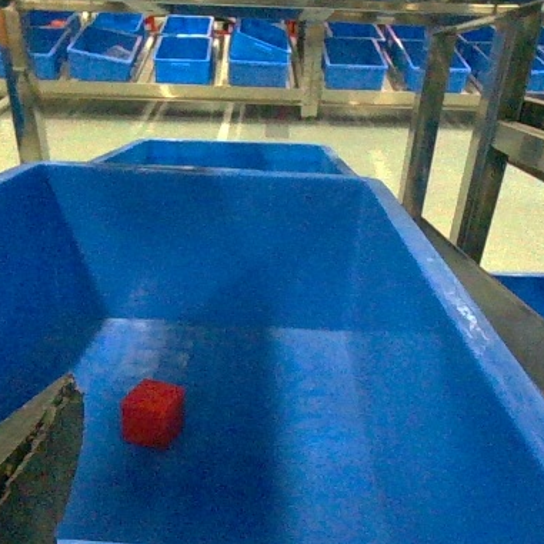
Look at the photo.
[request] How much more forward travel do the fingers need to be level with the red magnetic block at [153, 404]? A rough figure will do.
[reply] 23 cm or so.
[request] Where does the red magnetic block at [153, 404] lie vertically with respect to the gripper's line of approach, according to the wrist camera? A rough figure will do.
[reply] About 22 cm down.
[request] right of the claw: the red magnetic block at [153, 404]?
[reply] no
